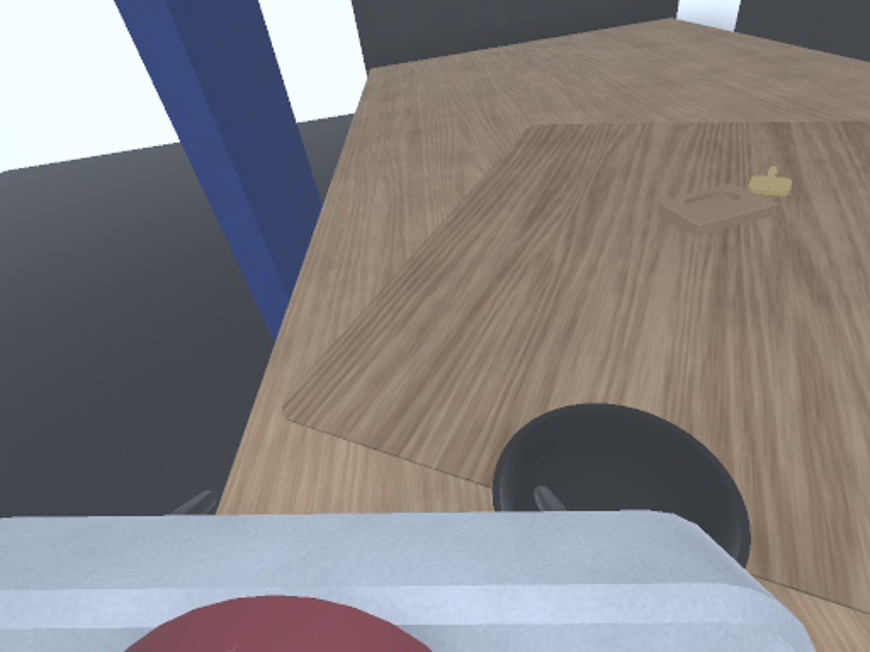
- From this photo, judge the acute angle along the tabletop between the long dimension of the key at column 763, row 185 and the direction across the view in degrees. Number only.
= 57
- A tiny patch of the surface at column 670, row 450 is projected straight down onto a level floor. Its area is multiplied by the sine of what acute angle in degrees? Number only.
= 14
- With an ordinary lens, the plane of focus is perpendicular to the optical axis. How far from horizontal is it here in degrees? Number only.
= 52
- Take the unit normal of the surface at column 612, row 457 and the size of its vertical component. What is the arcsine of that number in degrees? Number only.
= 90
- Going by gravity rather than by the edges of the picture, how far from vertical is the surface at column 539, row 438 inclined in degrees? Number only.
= 14
